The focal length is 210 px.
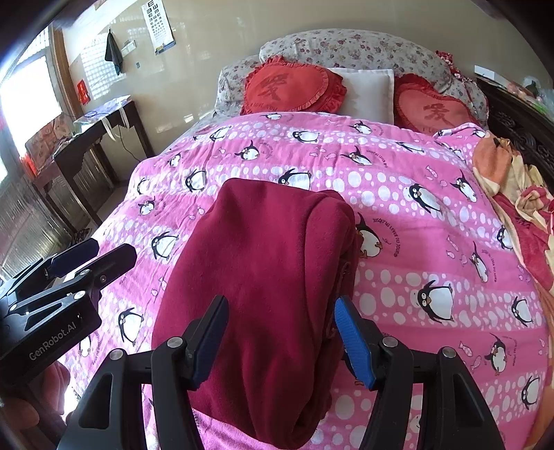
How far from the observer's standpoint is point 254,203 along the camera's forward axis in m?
0.245

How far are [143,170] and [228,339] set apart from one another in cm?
50.4

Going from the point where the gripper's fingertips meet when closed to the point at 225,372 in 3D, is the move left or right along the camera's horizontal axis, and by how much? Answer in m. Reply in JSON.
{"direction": "left", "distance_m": 0.037}

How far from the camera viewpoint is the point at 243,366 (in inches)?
5.04

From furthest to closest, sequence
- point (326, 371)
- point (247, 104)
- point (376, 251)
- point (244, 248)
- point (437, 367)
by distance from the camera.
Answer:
point (247, 104)
point (376, 251)
point (244, 248)
point (326, 371)
point (437, 367)

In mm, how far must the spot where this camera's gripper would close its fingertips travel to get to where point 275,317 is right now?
29

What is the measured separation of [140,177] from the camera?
0.444 meters

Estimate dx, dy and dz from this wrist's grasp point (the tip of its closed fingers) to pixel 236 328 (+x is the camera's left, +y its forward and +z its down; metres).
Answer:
(0.033, 0.023, 0.027)

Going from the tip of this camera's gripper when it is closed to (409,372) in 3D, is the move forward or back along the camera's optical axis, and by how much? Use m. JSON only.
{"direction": "back", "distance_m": 0.075}

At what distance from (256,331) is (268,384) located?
0.138 feet

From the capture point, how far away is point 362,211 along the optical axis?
26.2 cm

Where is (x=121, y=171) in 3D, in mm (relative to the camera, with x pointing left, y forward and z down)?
(1690, 1744, -805)

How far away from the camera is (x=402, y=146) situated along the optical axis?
0.293 m

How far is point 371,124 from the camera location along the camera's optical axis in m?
0.373

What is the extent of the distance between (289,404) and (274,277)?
0.331 ft

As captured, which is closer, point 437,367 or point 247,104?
point 437,367

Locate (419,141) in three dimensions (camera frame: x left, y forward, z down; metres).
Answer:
(-0.285, 0.325, -0.212)

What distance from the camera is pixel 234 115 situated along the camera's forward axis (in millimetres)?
814

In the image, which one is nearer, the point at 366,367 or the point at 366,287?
the point at 366,367

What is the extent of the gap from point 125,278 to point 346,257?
12.58 inches

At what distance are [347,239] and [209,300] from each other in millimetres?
131

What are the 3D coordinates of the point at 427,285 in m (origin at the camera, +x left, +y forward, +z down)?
(-0.170, 0.197, 0.045)

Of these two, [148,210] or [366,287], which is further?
[148,210]

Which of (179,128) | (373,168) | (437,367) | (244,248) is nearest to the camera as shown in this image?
(437,367)

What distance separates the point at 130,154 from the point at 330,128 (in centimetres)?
201.2

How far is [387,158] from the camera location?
29.0cm

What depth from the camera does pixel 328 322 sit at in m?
0.149
